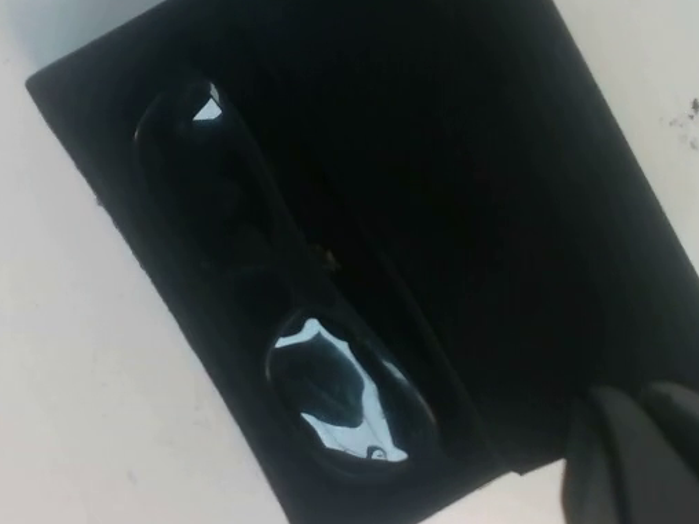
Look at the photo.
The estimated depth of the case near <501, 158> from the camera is 237 millimetres.
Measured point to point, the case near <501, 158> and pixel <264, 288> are 76 millimetres apart.
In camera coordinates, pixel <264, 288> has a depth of 242 millimetres.
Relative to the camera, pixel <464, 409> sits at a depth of 245 millimetres.
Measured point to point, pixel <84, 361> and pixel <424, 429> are 113 millimetres apart.
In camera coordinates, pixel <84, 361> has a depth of 271 millimetres.
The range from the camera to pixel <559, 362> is 239 millimetres.
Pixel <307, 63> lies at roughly 239 millimetres from the camera.
